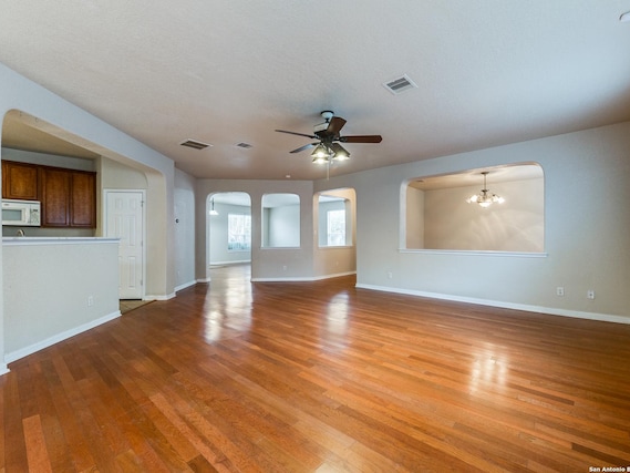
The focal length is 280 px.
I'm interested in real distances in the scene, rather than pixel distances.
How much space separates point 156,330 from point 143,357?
0.88 m

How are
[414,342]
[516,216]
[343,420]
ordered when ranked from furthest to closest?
[516,216], [414,342], [343,420]

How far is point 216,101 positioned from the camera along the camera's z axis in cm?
322

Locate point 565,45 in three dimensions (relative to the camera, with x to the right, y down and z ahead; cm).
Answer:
(198, -151, 214)

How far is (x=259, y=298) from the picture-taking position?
5.59 meters

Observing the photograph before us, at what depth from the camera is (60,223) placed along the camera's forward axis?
17.4ft

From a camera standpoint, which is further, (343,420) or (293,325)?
(293,325)

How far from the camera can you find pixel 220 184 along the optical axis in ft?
25.1

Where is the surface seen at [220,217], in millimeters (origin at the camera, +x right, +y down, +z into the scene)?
(-3868, -784, 12064)

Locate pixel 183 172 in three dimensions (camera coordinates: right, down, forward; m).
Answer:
(-3.01, -1.48, 6.74)

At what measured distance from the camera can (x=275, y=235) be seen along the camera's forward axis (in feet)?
44.7

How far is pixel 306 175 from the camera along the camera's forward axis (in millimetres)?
7057

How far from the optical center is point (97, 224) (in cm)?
554

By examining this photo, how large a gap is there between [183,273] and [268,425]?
5.86 m

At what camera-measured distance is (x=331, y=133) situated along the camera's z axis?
334 centimetres

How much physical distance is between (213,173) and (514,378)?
6767 millimetres

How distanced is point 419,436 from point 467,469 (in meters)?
0.30

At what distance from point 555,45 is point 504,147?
8.85ft

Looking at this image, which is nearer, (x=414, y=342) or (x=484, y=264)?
(x=414, y=342)

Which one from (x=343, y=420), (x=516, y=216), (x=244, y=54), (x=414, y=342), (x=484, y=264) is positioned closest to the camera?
(x=343, y=420)

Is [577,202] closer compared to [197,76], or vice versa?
[197,76]

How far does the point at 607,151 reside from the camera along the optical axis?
368cm

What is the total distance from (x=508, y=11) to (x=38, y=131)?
5927mm
